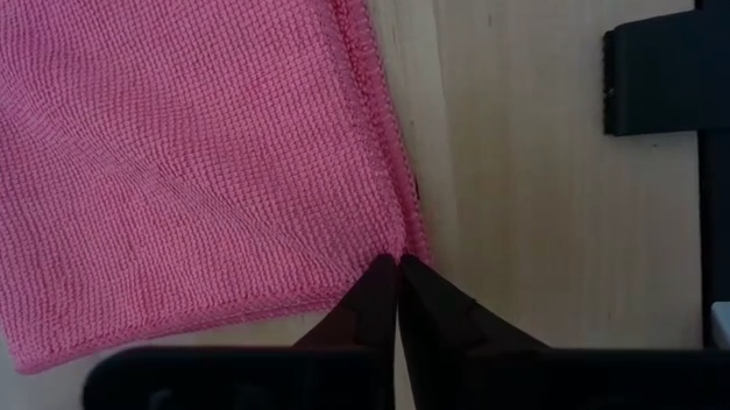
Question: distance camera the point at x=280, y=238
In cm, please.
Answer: The camera is 11.4 cm from the point at x=280, y=238.

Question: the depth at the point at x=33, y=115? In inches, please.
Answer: 4.8 in, roughly.

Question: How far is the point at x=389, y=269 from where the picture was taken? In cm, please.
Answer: 9.0 cm, roughly.

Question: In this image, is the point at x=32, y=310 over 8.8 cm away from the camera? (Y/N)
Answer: Y

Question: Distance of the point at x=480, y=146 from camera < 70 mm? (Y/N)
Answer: N

